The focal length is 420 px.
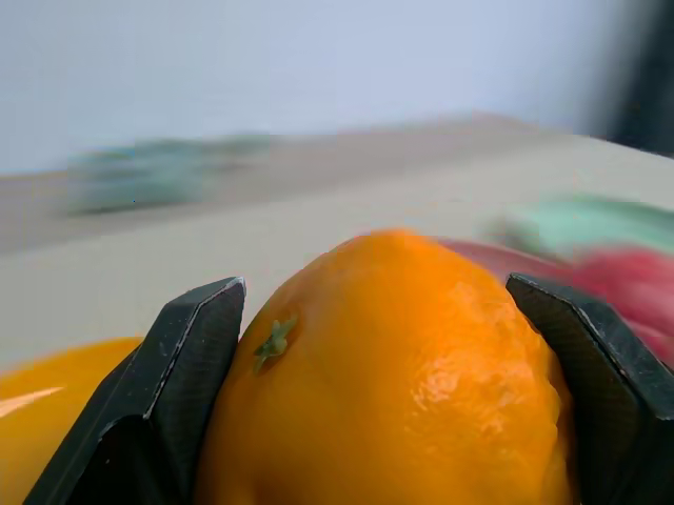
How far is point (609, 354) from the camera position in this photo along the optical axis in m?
0.064

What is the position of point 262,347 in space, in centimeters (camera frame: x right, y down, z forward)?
(-1.3, 1.6, 7.2)

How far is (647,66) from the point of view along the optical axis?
901 millimetres

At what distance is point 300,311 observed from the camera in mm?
74

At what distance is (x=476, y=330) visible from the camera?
6.7 cm

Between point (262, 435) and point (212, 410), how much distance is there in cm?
1.5

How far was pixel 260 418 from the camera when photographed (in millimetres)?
63

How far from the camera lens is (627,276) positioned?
0.181m

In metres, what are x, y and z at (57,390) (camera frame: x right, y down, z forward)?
(-0.126, 0.061, 0.182)

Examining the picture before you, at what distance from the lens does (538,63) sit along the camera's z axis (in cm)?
85.3

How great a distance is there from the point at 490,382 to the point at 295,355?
0.031 metres

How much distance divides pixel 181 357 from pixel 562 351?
0.214 feet

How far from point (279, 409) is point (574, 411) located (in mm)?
49

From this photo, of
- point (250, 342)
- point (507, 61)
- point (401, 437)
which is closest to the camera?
point (401, 437)

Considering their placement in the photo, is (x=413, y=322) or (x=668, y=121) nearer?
(x=413, y=322)

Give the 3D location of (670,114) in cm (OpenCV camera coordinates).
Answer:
(69.6, -29.6, 85.5)

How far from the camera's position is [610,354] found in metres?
0.064

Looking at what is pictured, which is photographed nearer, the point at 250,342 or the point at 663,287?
the point at 250,342

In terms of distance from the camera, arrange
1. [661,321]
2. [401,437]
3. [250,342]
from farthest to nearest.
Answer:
[661,321]
[250,342]
[401,437]

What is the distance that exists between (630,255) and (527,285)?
14.4 centimetres

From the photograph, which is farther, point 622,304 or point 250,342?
point 622,304

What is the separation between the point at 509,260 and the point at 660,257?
9.8 centimetres

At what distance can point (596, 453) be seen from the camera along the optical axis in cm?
6.4
